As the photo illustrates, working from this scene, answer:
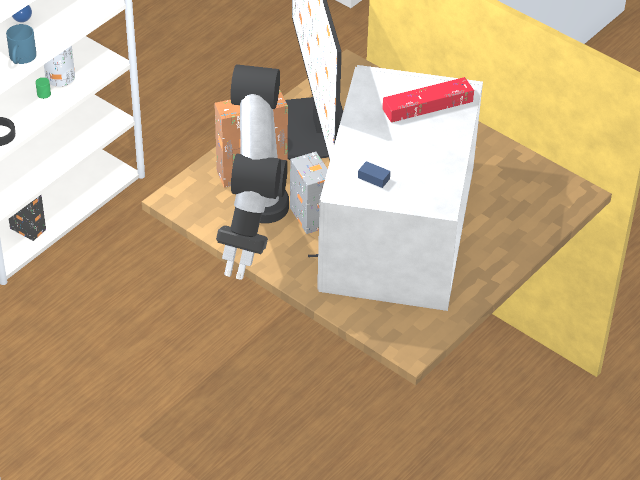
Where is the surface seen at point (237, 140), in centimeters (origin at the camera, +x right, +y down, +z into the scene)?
(-19.2, -23.2, 400.7)

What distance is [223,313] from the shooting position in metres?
4.846

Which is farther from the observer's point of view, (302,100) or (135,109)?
(135,109)

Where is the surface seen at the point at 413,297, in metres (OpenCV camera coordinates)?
(0.208, 0.128, 3.825)

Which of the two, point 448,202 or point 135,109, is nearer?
point 448,202

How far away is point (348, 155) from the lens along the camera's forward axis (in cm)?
377.4

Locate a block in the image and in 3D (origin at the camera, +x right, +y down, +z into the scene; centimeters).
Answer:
(374, 174), at (11.7, -14.1, 369.8)

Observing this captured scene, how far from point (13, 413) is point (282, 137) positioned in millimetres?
1143

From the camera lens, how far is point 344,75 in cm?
440.0

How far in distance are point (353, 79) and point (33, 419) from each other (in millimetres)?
1338

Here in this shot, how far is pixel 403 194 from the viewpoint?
3.690 meters

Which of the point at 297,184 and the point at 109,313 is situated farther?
the point at 109,313

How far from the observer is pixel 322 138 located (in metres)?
4.215

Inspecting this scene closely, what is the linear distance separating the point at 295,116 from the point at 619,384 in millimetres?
1199

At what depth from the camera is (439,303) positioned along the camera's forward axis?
12.542ft

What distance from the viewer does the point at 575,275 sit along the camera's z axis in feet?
14.862

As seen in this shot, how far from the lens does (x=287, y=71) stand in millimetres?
5595

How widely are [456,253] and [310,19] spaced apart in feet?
2.144
